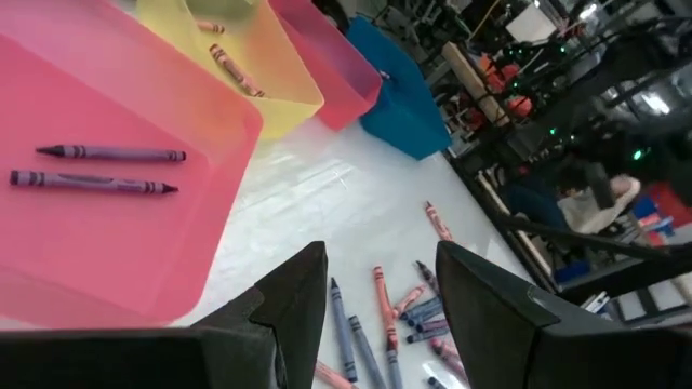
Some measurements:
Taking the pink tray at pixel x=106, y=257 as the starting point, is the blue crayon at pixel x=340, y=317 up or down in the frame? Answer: down
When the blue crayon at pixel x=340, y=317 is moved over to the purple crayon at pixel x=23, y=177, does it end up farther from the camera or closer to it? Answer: closer
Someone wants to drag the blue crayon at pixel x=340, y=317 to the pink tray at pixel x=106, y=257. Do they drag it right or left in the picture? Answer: left
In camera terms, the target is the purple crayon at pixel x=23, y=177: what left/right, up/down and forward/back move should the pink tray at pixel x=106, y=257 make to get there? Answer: 3.7 cm to the left, 4.8 cm up and 1.5 cm back
